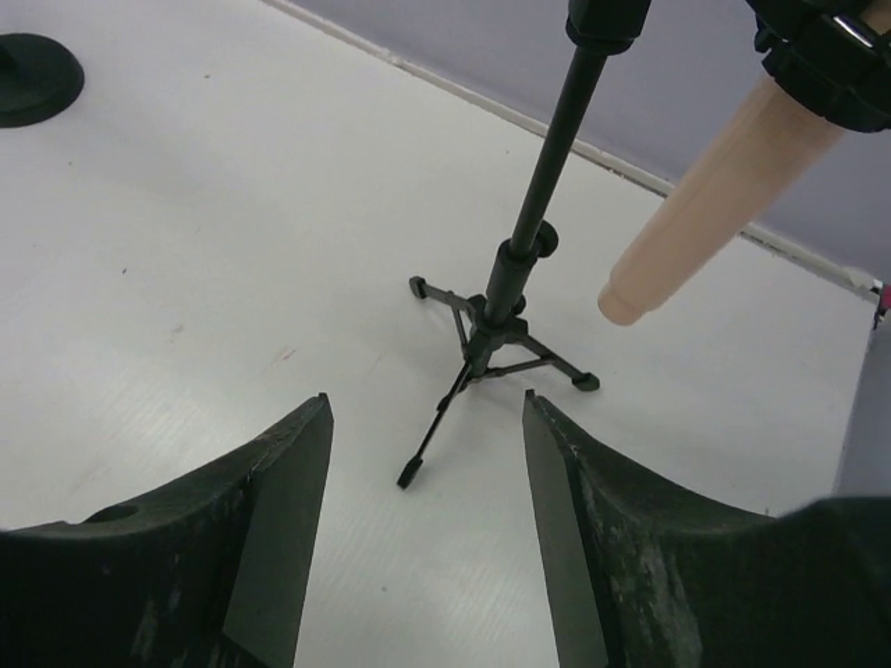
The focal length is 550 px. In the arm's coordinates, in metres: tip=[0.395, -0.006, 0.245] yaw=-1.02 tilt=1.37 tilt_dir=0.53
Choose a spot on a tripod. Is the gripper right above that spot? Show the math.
Tripod: at (602, 28)
Where the gripper would land: (402, 539)
Error right in the image ≈ 0.045 m
Error up in the image ≈ 0.094 m
Image right, in the arm's axes = (cos(yaw), sin(yaw)) = (cos(-1.02), sin(-1.02)) = (0.523, -0.852)
Image up, in the arm's axes = (-sin(yaw), cos(yaw)) = (0.852, 0.523)
Move = error right · image right + error up · image up = 0.045 · (0.523, -0.852) + 0.094 · (0.852, 0.523) = (0.104, 0.011) m
Target = tip + move = (0.395, -0.006) + (0.104, 0.011) = (0.499, 0.005) m
Length of the move = √(0.104² + 0.011²) = 0.105 m
Lined up (within 0.02 m)? 0.105 ≥ 0.02, so no
